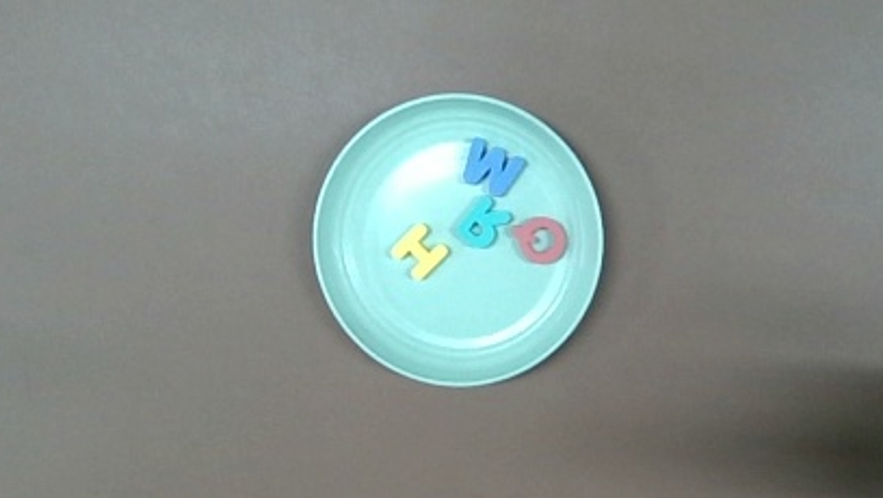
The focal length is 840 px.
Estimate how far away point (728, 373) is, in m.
0.607
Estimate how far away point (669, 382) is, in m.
0.611
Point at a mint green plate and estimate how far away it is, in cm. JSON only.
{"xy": [501, 295], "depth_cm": 59.9}
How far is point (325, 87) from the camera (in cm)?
58.3
